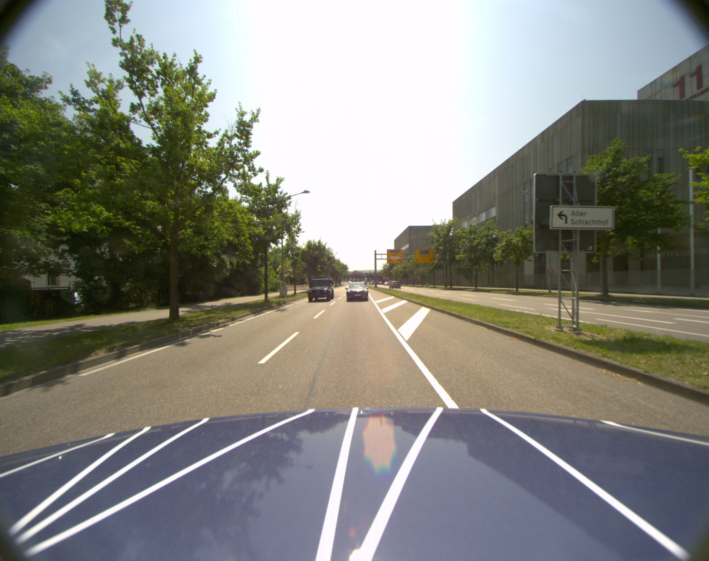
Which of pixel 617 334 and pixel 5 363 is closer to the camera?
pixel 5 363

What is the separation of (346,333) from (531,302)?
52.2ft

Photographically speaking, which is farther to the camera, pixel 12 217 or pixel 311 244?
pixel 311 244

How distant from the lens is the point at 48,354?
572 cm

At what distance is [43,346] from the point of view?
21.1 ft

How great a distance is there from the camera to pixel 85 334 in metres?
7.98

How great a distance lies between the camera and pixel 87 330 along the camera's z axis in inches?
339

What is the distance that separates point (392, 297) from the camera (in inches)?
900

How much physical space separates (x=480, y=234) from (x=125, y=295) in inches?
1705

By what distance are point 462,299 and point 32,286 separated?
30.2 m

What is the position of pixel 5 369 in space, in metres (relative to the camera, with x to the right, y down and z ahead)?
(-6.82, 1.67, 4.85)

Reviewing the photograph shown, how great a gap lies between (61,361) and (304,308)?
1086 cm

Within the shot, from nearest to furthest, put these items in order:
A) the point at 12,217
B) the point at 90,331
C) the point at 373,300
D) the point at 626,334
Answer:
the point at 626,334 < the point at 90,331 < the point at 12,217 < the point at 373,300

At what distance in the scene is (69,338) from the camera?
7.42 metres

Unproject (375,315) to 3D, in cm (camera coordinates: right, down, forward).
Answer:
(93, 155, 1184)

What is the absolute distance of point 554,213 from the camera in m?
5.84

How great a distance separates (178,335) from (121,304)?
54.4 ft

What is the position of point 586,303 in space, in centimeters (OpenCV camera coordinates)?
(1560, 136, 1686)

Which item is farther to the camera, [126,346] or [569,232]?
[126,346]

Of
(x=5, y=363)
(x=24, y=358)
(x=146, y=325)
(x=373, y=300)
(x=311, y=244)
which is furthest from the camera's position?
(x=311, y=244)

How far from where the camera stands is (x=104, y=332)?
27.3 ft

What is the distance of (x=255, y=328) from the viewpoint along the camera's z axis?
9435 mm

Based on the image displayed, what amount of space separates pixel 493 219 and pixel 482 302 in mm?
35643
